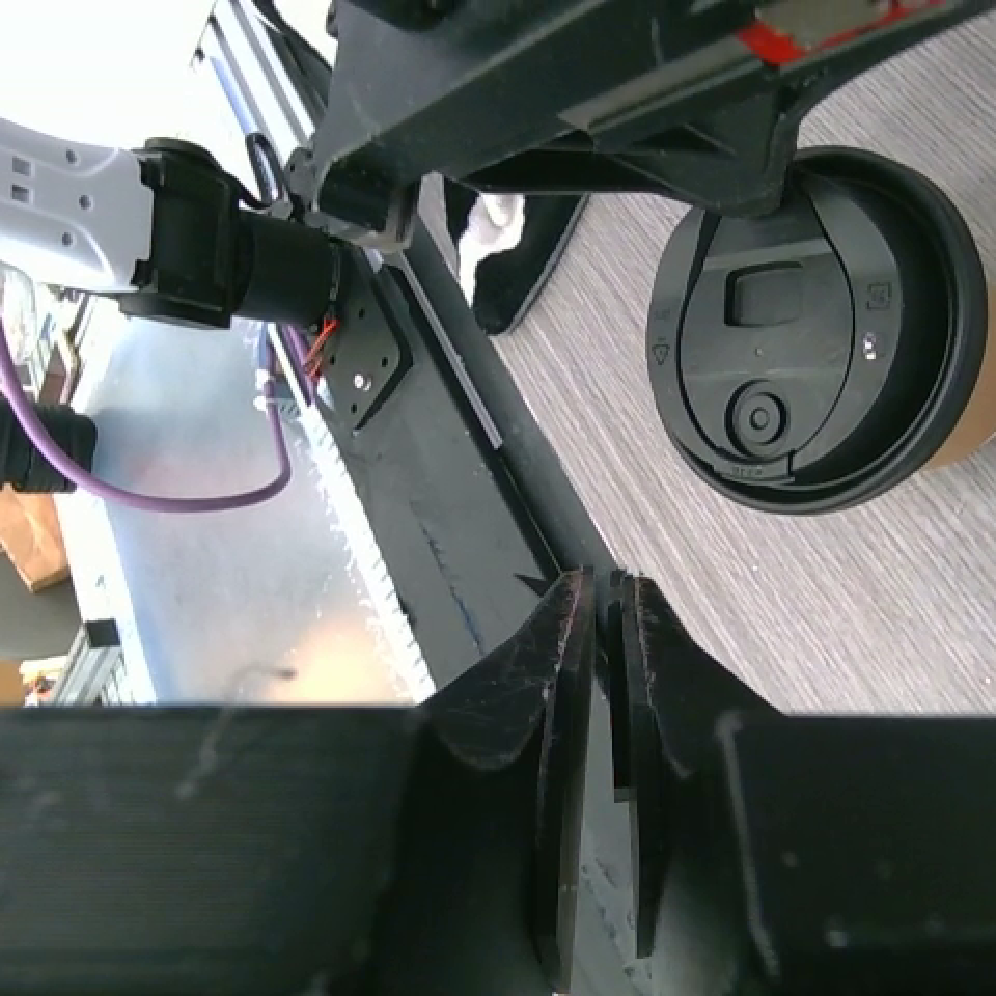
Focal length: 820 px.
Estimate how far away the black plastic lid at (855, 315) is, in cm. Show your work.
Actual span ≈ 8.2 cm
Opposite edges: (661, 418), (975, 252)
Span in pixels = √((975 - 661)² + (418 - 252)²) = 355 px
Distance from the camera = focal length × actual span / span in pixels = 820 × 8.2 / 355 = 18.9 cm
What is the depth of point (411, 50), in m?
0.094
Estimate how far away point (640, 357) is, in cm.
36.0
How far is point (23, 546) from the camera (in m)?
1.203
